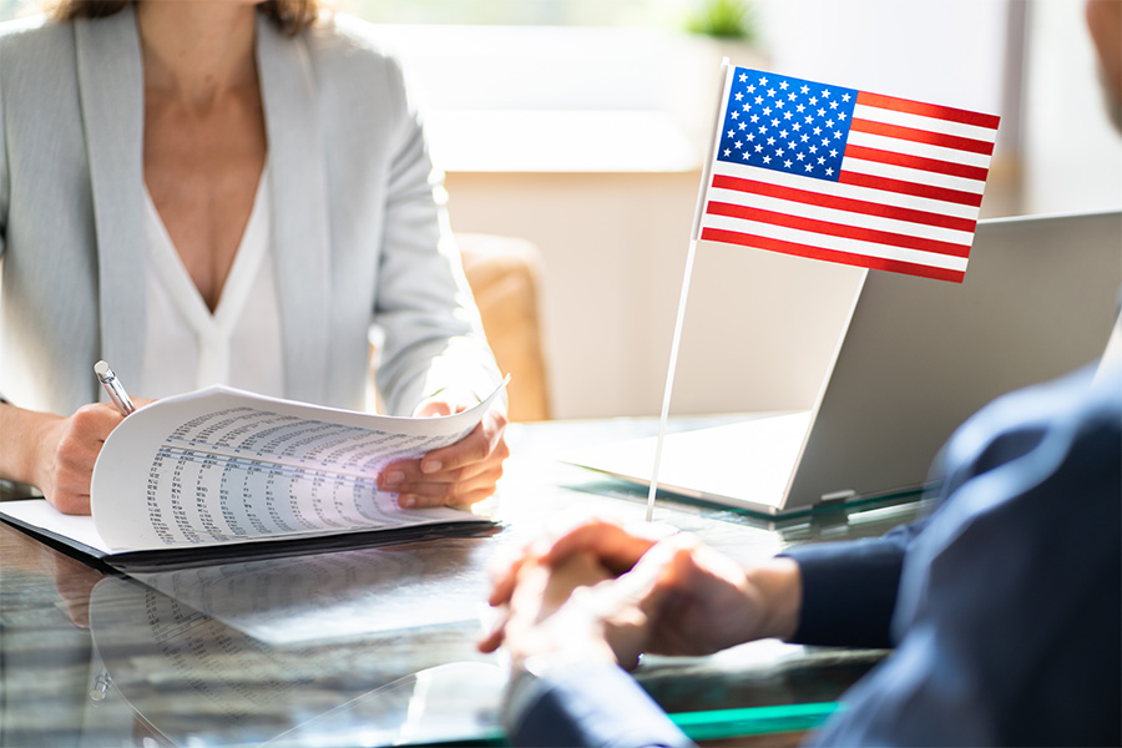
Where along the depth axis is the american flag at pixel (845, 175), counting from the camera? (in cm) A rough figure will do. 114 cm
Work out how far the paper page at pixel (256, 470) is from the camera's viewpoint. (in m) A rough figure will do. 1.04 m
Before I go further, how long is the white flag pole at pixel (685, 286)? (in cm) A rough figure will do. 30 cm
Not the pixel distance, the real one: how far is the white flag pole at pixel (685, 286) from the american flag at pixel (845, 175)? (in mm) 127 mm
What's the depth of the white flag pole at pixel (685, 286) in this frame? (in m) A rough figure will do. 1.14 m
